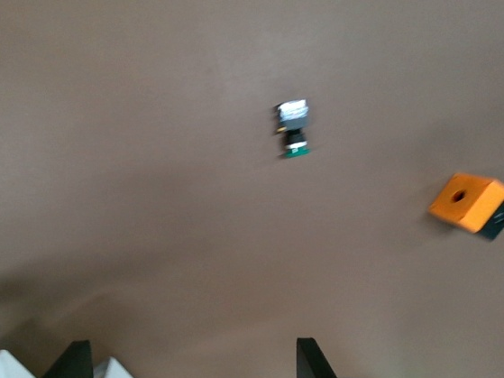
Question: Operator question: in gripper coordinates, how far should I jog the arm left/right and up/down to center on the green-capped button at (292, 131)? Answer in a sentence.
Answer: To line the gripper up with the green-capped button at (292, 131) in its own frame, it should move 12.3 centimetres right and 14.5 centimetres up.

